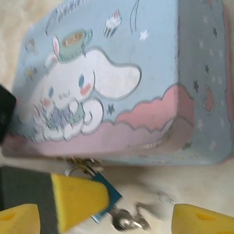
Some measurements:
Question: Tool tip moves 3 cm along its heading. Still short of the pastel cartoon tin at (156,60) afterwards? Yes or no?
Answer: Yes

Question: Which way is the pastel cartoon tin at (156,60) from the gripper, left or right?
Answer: Right

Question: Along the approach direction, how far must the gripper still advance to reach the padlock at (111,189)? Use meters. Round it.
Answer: ~0.07 m

